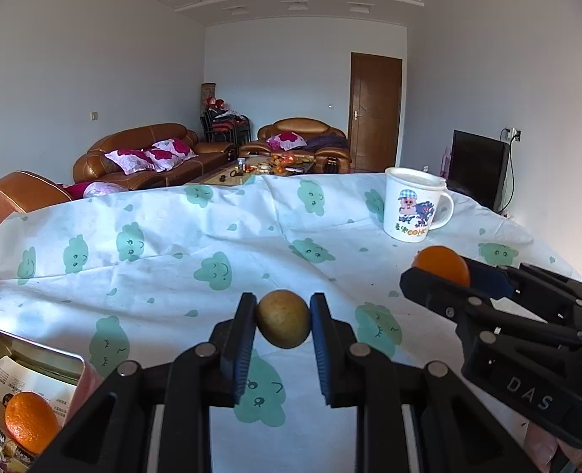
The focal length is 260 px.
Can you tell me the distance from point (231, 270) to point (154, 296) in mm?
92

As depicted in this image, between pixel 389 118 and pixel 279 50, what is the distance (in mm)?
2149

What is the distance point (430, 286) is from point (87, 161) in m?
2.67

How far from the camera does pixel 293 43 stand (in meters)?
3.44

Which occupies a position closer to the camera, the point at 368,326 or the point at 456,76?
the point at 368,326

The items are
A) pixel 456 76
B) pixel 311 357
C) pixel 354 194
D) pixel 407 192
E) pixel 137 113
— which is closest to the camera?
pixel 311 357

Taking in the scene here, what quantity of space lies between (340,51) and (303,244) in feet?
14.34

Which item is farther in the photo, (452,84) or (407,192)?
(452,84)

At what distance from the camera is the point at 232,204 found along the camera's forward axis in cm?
35.7

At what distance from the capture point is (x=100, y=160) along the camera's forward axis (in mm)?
1844

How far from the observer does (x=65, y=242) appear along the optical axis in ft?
0.87

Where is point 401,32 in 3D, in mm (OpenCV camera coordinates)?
(1869, -3379, 3023)

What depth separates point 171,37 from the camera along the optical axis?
270.3 centimetres

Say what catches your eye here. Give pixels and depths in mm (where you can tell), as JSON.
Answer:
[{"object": "tin", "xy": [32, 353]}, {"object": "small yellow-brown fruit", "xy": [283, 319], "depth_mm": 103}]

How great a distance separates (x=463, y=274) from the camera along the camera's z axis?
12.3 cm

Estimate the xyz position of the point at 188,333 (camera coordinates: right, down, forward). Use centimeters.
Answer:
(-8.7, 8.3, 19.9)

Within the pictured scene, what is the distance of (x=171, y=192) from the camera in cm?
34.5

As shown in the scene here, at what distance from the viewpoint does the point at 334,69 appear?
3548mm
